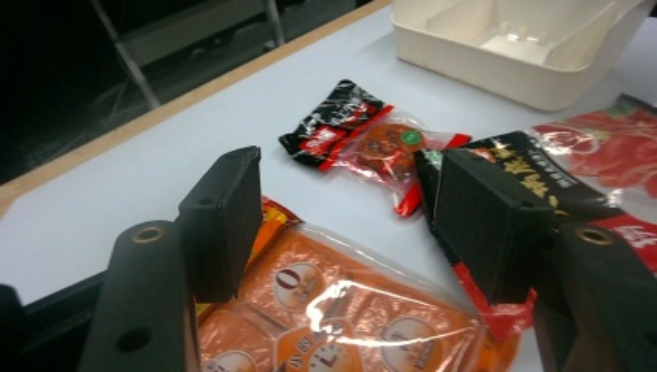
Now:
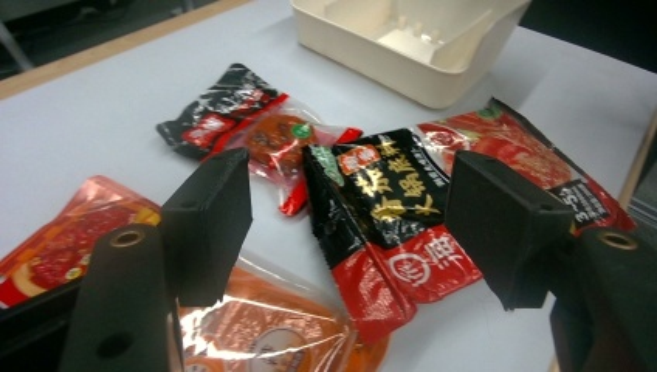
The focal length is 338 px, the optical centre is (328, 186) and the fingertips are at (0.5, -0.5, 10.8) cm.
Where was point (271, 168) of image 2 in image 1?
[384, 172]
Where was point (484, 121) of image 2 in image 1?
[613, 119]
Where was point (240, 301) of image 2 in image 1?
[369, 290]
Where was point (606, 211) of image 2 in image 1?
out of view
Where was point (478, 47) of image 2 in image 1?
[603, 41]
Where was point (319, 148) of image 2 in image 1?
[432, 152]
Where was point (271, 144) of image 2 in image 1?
[383, 151]
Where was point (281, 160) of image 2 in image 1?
[393, 165]
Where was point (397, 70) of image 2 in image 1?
[503, 75]
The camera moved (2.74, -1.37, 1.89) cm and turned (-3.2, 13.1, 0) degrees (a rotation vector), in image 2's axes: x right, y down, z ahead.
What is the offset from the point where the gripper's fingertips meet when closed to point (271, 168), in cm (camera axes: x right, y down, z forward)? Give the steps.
Same point in image 1: (384, 172)
Lens distortion: small
Without the rotation = (384, 172) rotated by (3.2, -13.1, 0) degrees = (306, 153)
Shift in x = 306 − 271 = 35 px
Pixels from centre = 306 − 328 = -22 px
Depth = (focal length × move right − pixels from centre × move ahead) / shift = (338 × 2.74 − (-22) × 1.89) / 35 = (926.12 − (-41.58)) / 35 = 967.7 / 35 = 27.6 cm
Right of the camera = (x − centre x) × depth / focal length = (271 − 328) × 27.6 / 338 = -4.7 cm
Down from the camera = (y − centre y) × depth / focal length = (168 − 186) × 27.6 / 338 = -1.5 cm
From the fingertips = (right, down, depth) − fingertips = (-4.7, -1.5, 27.6) − (0.5, -0.5, 10.8) = (-5.2, -1.0, 16.8) cm
Between the fingers? no
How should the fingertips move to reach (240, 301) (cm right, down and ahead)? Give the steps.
Same point in image 1: (369, 290)
Lens distortion: small
Without the rotation = (369, 290) rotated by (3.2, -13.1, 0) degrees = (291, 269)
Shift in x = 291 − 240 = 51 px
Pixels from centre = 291 − 328 = -37 px
Depth = (focal length × move right − pixels from centre × move ahead) / shift = (338 × 2.74 − (-37) × 1.89) / 51 = (926.12 − (-69.93)) / 51 = 996.05 / 51 = 19.5 cm
Right of the camera = (x − centre x) × depth / focal length = (240 − 328) × 19.5 / 338 = -5.1 cm
Down from the camera = (y − centre y) × depth / focal length = (301 − 186) × 19.5 / 338 = 6.6 cm
From the fingertips = (right, down, depth) − fingertips = (-5.1, 6.6, 19.5) − (0.5, -0.5, 10.8) = (-5.6, 7.1, 8.7) cm
Between the fingers? no
